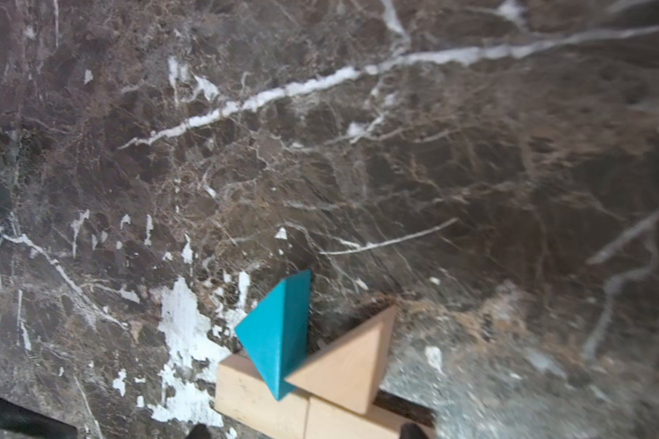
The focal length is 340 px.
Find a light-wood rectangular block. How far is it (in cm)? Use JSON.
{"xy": [244, 398], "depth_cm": 19.0}
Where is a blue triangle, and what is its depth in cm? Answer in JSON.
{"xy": [271, 331], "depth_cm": 16.0}
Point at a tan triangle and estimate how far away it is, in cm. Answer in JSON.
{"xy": [341, 373], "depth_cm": 14.7}
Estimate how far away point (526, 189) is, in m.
0.134
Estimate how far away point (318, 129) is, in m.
0.171
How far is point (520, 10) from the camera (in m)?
0.129
